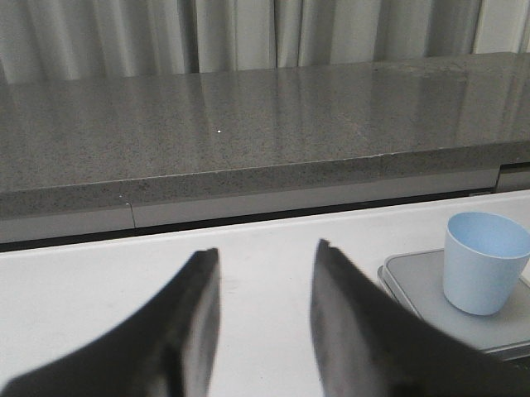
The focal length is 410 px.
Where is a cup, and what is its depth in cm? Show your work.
Position in the image: (483, 281)
Edge pixels: (482, 314), (490, 212)
Span in pixels = √((490 − 482)² + (314 − 212)²) = 102 px
Real span ≈ 10.0 cm
Depth = focal length × real span ÷ span in pixels = 410 × 10.0 ÷ 102 = 40.2 cm
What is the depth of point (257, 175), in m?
0.588
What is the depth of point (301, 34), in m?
1.136
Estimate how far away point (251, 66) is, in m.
1.151
